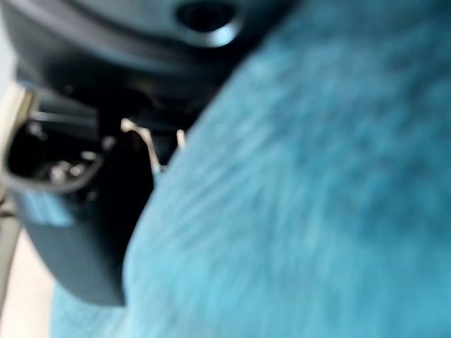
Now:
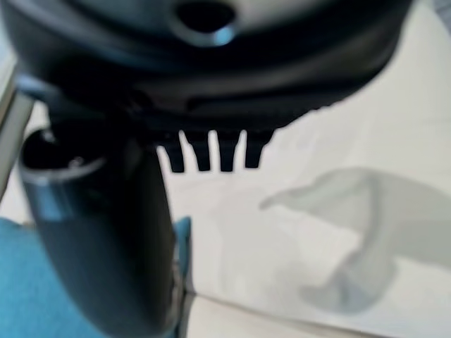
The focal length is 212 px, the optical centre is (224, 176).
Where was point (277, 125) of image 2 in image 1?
on the gripper
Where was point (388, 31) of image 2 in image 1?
on the gripper
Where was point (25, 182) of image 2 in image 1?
on the gripper
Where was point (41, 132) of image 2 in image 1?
on the gripper
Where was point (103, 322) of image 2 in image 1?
on the gripper
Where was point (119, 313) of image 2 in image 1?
on the gripper
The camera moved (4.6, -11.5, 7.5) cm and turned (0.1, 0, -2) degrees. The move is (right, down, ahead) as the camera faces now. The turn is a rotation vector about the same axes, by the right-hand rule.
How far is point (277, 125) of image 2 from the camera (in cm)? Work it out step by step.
In image 1: it moves with the camera, so can't triangulate
Estimated depth ≈ 7.7 cm
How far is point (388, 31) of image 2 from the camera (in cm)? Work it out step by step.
In image 1: it moves with the camera, so can't triangulate
Estimated depth ≈ 4.5 cm
